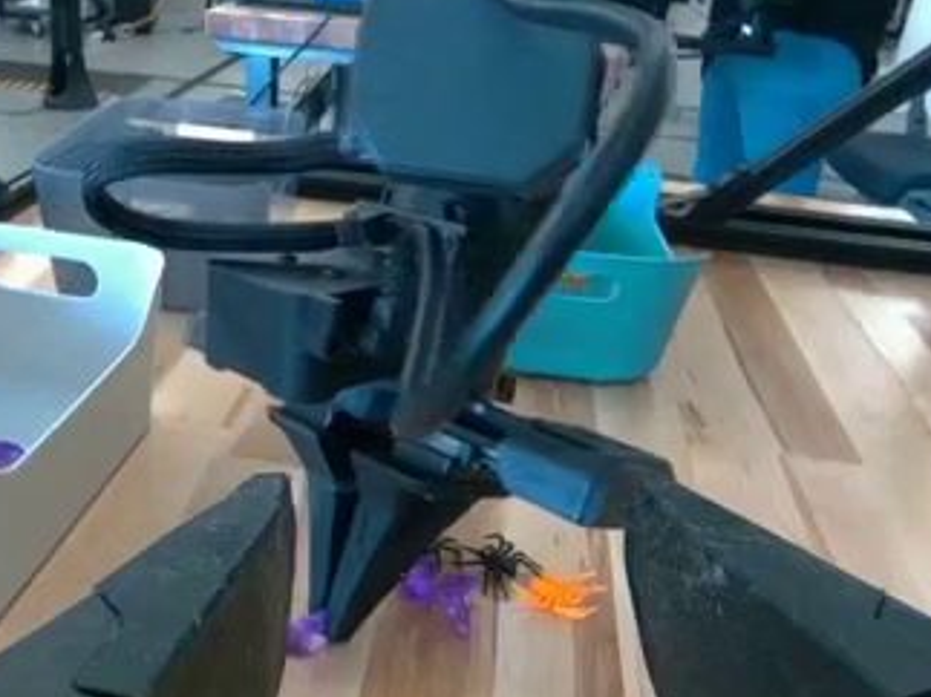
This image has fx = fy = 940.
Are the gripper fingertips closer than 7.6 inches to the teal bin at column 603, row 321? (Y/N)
N
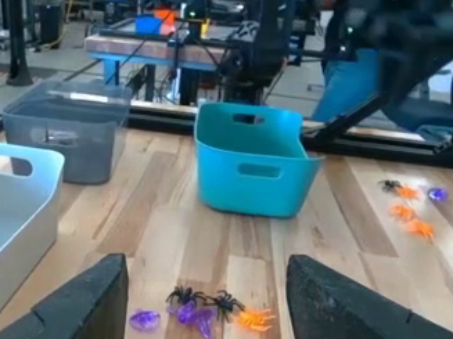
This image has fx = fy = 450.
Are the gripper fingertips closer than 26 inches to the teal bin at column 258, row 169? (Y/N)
Y
